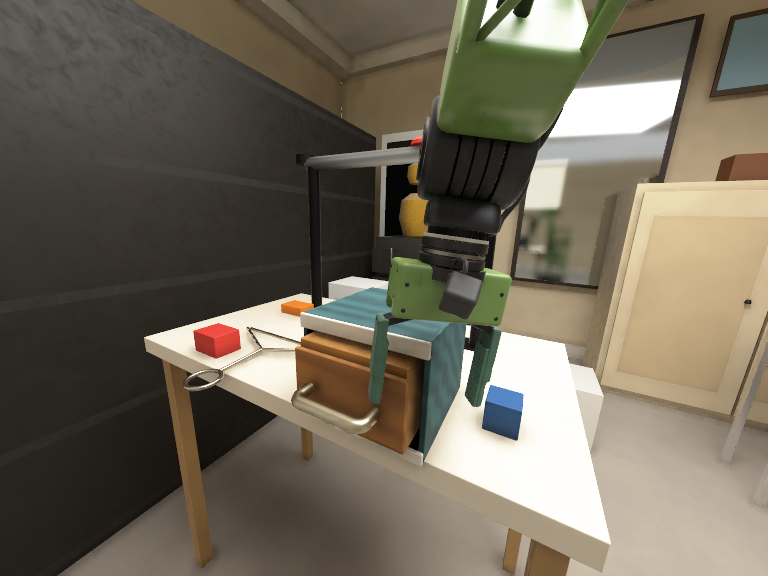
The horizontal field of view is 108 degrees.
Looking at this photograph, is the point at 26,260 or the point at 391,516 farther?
the point at 391,516

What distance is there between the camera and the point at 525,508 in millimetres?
309

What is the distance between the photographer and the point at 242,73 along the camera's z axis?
1140 millimetres

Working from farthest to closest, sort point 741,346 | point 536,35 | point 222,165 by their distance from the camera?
point 741,346
point 222,165
point 536,35

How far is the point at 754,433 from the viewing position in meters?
1.552

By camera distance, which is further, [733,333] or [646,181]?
[646,181]

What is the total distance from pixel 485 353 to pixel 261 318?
75.3 cm

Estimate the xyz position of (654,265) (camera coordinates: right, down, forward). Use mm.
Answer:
(1593, -132, 1638)

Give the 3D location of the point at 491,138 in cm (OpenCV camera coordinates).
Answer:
(8.3, -11.5, 21.4)

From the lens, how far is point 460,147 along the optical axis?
21.7cm

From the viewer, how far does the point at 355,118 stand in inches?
117.86

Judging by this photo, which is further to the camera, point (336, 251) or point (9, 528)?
point (336, 251)

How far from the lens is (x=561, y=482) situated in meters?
0.339

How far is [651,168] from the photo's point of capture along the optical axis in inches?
75.24

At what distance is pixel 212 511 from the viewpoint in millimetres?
1051

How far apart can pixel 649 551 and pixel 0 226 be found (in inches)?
84.88

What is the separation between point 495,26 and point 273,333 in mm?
754

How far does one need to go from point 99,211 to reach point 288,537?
122.1cm

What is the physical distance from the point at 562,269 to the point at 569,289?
21.9 cm

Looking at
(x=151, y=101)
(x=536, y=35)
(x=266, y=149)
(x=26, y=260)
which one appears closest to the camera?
(x=536, y=35)

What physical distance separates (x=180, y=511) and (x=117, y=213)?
1090mm

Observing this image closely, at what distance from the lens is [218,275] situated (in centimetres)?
116.5

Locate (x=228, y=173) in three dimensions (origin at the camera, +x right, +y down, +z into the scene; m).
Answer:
(-0.640, -0.471, 1.145)
